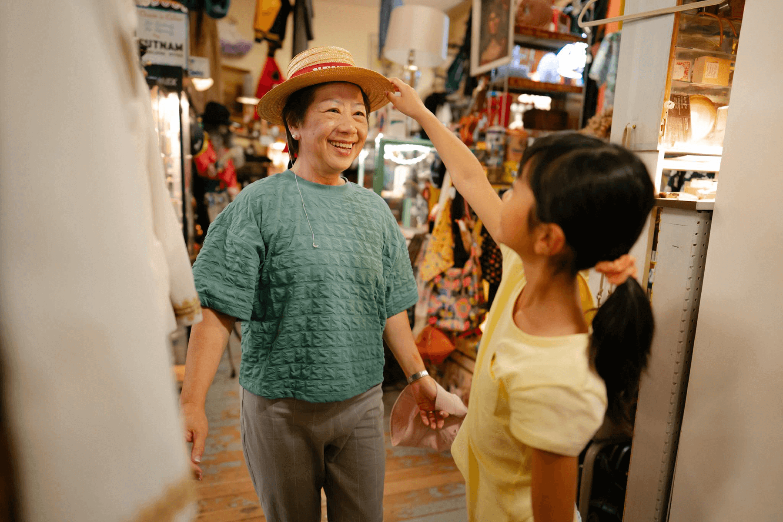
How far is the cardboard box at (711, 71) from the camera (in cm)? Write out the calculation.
Edge pixels: (693, 68), (729, 72)
Real size ≈ 12.4 cm
Apparent size = √((729 − 693)² + (72 − 68)²) = 36 px
Focal length ≈ 480 px
Distance from the camera = focal length × real size ÷ apparent size = 480 × 12.4 ÷ 36 = 165.3 cm
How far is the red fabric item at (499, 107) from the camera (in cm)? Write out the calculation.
Edge pixels: (498, 91), (498, 125)
Real size ≈ 25.5 cm
Apparent size = 125 − 91 = 34 px
Distance from the camera = focal length × real size ÷ apparent size = 480 × 25.5 ÷ 34 = 360.0 cm
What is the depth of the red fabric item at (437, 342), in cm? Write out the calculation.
Edge pixels: (420, 333), (445, 358)
Real size ≈ 24.0 cm
Apparent size = √((445 − 420)² + (358 − 333)²) = 35 px
Distance from the camera = focal length × real size ÷ apparent size = 480 × 24.0 ÷ 35 = 329.1 cm
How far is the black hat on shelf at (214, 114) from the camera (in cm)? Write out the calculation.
Edge pixels: (202, 115), (230, 115)
Real size ≈ 30.9 cm
Apparent size = 230 − 202 = 28 px
Distance from the camera = focal length × real size ÷ apparent size = 480 × 30.9 ÷ 28 = 529.7 cm
